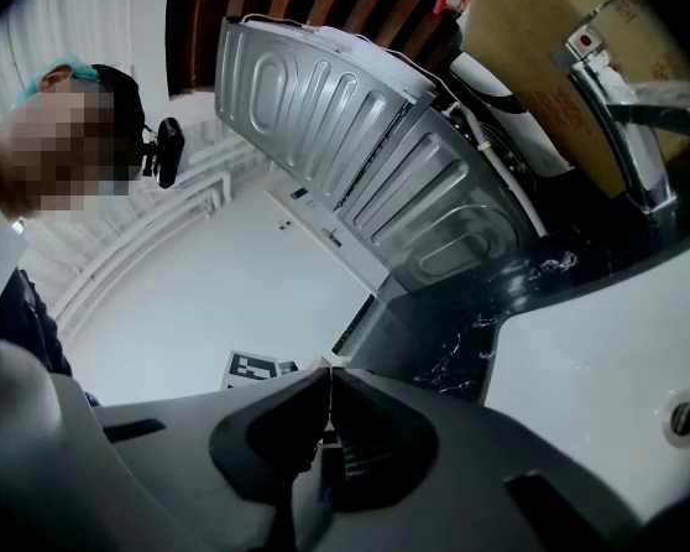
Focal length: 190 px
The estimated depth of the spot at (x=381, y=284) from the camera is 2.54 metres.
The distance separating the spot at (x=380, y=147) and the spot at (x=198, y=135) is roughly 1.96 metres.
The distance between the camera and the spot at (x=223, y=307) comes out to 1.60 metres.
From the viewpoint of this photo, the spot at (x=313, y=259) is 2.21 metres away.
